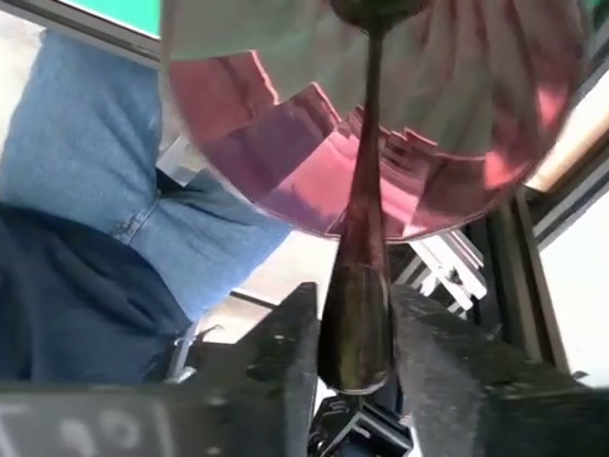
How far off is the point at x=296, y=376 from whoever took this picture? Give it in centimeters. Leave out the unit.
6.7
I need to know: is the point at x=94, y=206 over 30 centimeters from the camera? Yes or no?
yes
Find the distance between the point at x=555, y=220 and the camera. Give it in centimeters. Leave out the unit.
25.2
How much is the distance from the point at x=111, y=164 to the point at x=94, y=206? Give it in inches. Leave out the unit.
3.5
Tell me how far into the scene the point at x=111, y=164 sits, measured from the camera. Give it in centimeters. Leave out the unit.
65.7
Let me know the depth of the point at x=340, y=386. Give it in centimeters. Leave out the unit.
9.3
